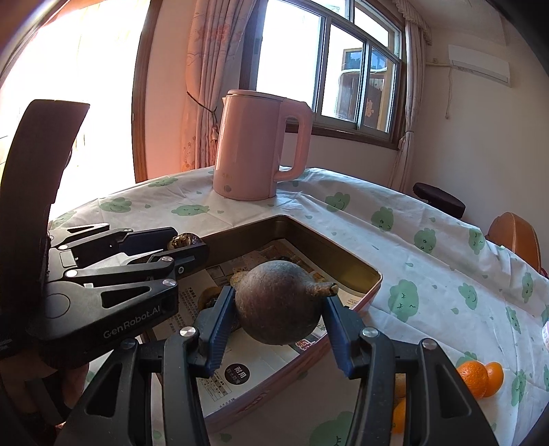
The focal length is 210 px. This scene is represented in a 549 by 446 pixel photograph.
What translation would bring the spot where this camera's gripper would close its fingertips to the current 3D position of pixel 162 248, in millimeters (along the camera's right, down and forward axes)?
(-100, -26, 35)

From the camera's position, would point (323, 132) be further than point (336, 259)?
Yes

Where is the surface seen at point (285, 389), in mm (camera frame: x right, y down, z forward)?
(7, 113, 126)

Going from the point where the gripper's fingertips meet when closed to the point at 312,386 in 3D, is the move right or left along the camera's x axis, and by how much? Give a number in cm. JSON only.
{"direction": "right", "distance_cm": 2.6}

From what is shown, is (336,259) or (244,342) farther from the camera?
(336,259)

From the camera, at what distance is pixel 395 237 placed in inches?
13.15

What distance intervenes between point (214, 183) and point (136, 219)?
0.608ft

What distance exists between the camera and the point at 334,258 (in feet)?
0.736

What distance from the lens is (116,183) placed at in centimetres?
82.7

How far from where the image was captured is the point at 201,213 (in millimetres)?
347

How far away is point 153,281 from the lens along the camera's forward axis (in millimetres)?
91

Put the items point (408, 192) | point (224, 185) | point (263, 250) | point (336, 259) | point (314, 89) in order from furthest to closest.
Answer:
point (408, 192) > point (314, 89) > point (224, 185) > point (263, 250) > point (336, 259)

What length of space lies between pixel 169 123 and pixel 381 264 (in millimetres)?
1024

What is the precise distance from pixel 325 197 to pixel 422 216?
201 mm

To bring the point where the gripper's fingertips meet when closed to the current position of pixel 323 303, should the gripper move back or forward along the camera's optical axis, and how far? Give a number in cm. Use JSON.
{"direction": "back", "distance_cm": 2.8}

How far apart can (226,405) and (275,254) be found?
197 mm

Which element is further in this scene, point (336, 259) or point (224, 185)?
point (224, 185)

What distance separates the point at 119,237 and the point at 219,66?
0.947m

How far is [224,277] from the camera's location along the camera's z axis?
0.730 ft

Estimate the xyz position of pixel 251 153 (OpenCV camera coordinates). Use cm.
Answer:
(-4.7, -15.5, 36.9)

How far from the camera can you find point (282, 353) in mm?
151

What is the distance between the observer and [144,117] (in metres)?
0.733

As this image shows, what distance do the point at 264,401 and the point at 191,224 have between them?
27.1cm

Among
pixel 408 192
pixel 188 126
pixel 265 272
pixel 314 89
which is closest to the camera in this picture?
pixel 265 272

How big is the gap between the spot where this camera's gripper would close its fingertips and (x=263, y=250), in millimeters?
142

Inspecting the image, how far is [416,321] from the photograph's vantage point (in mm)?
182

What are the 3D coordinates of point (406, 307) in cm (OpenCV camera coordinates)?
(15.0, 8.2, 19.9)
